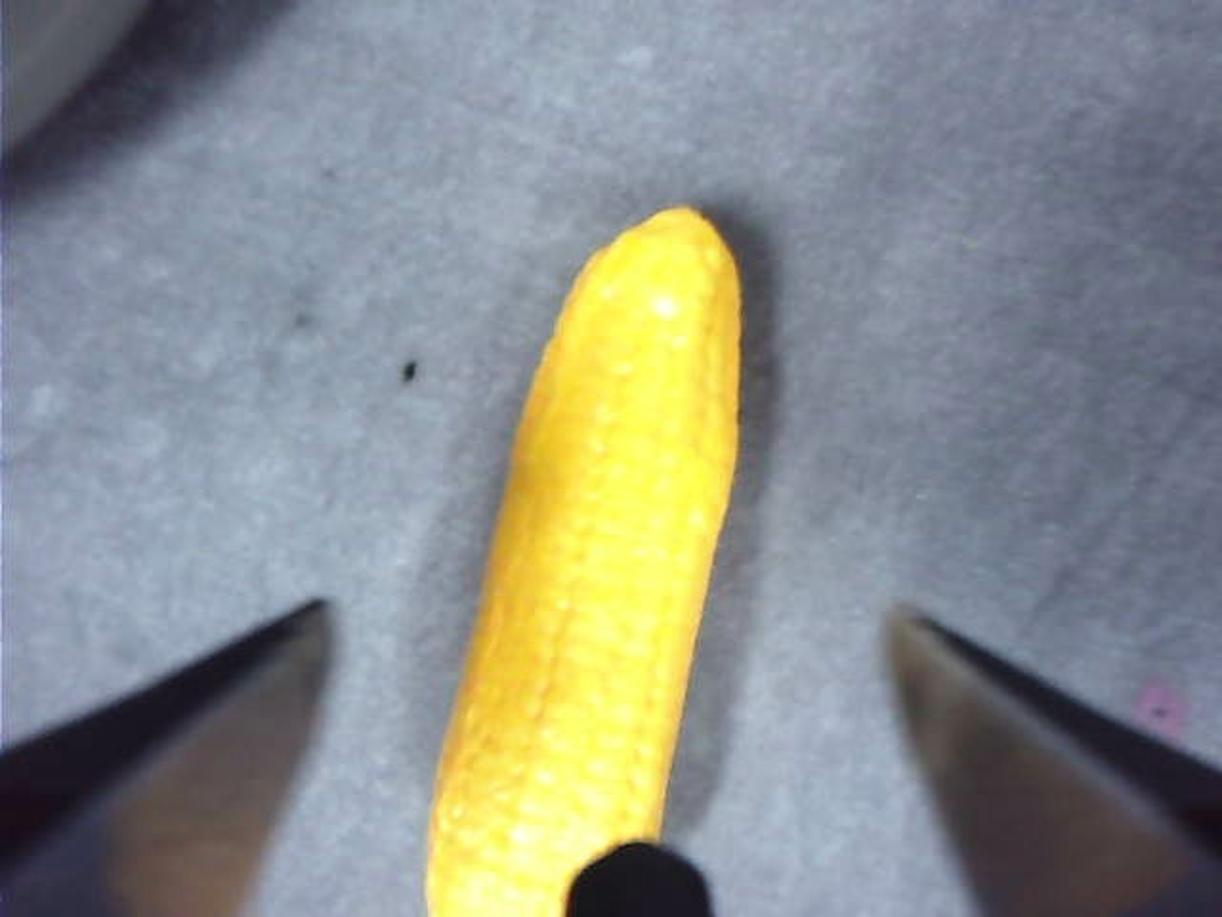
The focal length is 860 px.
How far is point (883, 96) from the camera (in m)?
0.171
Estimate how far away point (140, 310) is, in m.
0.181
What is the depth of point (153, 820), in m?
0.086
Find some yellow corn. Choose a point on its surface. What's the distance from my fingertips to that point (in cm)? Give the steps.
Where the fingertips would meet: pixel (625, 621), depth ≈ 13.4 cm
Yellow corn: pixel (554, 772), depth ≈ 13.9 cm
Forward = object depth - fingertip depth = 13.9 - 13.4 = 0.5 cm
Right of the fingertips ≈ -1.1 cm
Down from the fingertips ≈ 2.5 cm
Distance = √(forward² + right² + down²) = √(0.5² + (-1.1)² + 2.5²) = 2.8 cm
